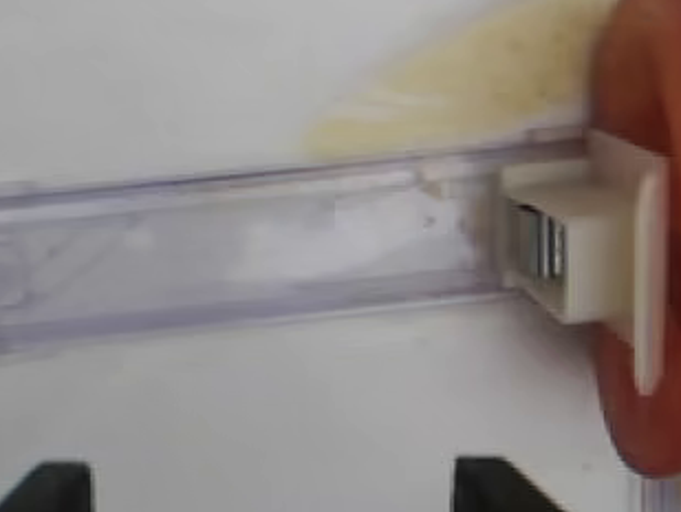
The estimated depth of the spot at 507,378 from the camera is 248mm.
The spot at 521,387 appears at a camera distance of 249mm.
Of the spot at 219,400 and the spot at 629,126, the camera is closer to the spot at 629,126.
